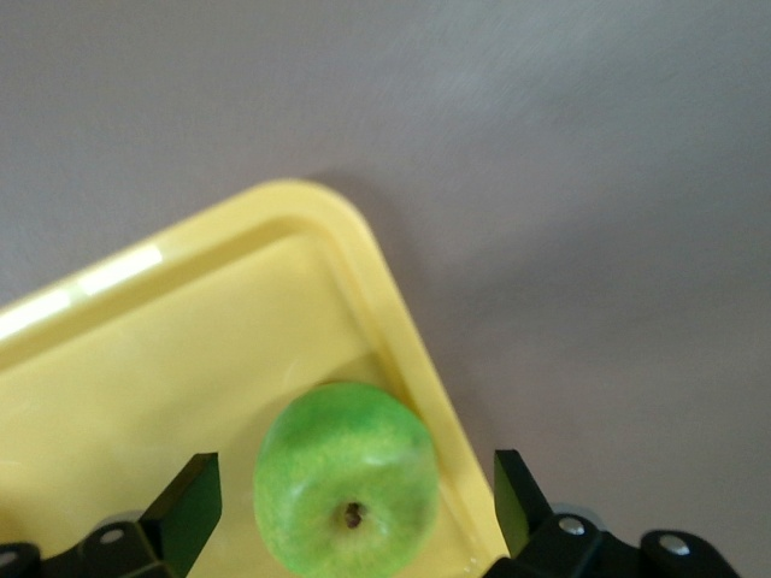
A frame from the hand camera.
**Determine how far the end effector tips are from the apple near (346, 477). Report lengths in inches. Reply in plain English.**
roughly 0.4 inches

